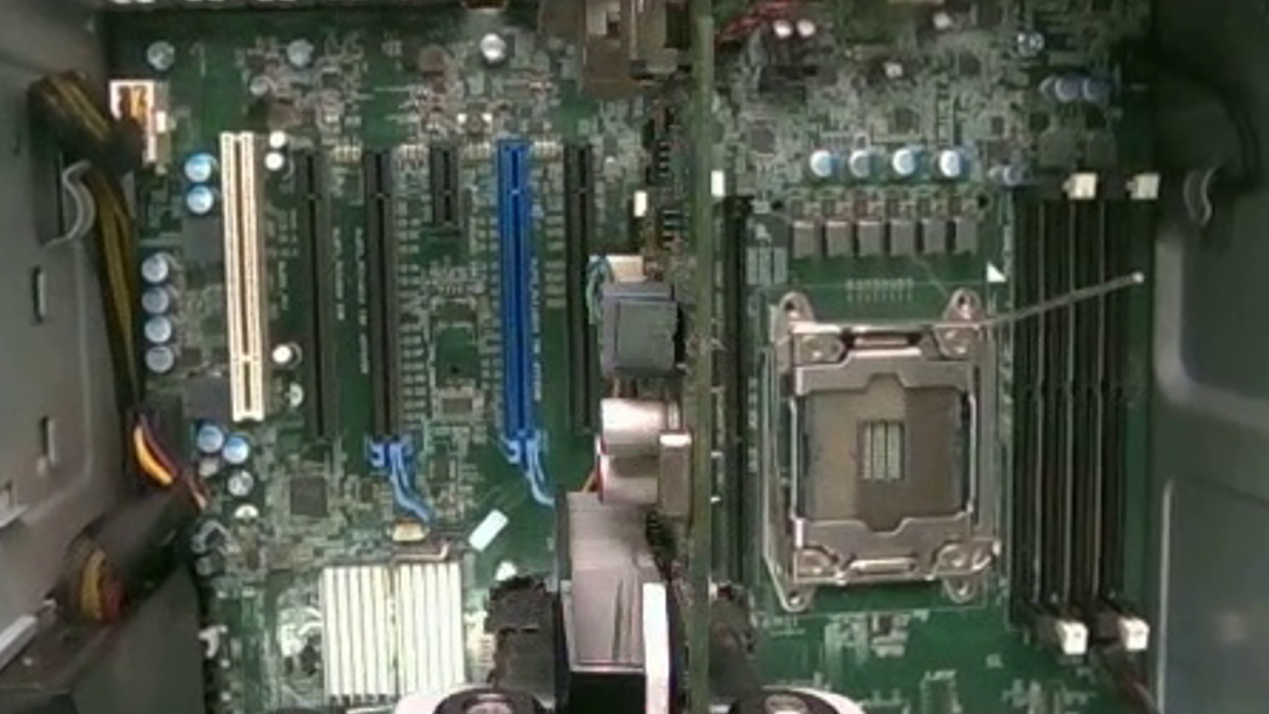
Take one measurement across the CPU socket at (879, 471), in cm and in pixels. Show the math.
Actual span ~ 8.4 cm
Edge pixels: (877, 324), (881, 582)
Span in pixels = sqrt((881 - 877)**2 + (582 - 324)**2) = 258 px
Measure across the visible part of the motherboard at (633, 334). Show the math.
Actual span ~ 31.6 cm
Edge pixels: (143, 334), (1145, 334)
Span in pixels = 1145 - 143 = 1002 px
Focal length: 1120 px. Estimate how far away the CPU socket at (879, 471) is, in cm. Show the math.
Depth = focal length * actual span / span in pixels = 1120 * 8.4 / 258 = 36.5 cm
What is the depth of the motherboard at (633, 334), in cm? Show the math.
Depth = focal length * actual span / span in pixels = 1120 * 31.6 / 1002 = 35.3 cm
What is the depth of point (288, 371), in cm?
34.6
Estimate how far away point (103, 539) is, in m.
0.280
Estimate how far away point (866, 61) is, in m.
0.351
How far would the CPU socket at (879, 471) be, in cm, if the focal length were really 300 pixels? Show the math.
Depth = focal length * actual span / span in pixels = 300 * 8.4 / 258 = 9.8 cm
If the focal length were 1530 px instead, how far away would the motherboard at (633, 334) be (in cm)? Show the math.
Depth = focal length * actual span / span in pixels = 1530 * 31.6 / 1002 = 48.3 cm
